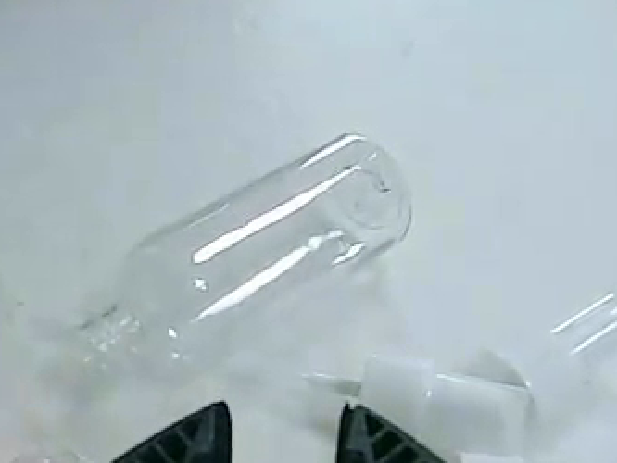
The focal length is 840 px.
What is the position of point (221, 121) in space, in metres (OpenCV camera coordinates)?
(-0.042, -0.053, 0.409)

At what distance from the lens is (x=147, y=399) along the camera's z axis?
28.7cm

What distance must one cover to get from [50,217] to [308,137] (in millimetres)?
124

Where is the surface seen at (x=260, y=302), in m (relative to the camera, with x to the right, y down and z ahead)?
(-0.019, 0.027, 0.323)

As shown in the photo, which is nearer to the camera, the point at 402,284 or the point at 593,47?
the point at 402,284

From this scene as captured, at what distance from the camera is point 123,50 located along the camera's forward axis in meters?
0.449

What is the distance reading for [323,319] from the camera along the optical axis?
32.0cm

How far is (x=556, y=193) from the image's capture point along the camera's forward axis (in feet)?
1.253

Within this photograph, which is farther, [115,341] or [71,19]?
[71,19]

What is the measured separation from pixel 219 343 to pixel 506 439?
0.349 ft

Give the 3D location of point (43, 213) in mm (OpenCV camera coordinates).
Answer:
(-114, -8, 358)

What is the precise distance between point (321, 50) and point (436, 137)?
88 millimetres

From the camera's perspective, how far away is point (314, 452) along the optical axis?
0.275 meters

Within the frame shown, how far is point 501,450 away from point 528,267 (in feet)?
0.322

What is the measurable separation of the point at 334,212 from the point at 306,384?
3.60 inches

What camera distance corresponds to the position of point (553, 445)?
28.2cm

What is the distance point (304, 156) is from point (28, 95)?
0.144 metres

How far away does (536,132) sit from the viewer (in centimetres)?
41.3

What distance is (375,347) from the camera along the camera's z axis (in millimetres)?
312

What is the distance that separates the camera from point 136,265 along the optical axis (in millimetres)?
336

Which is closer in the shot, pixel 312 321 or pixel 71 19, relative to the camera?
pixel 312 321
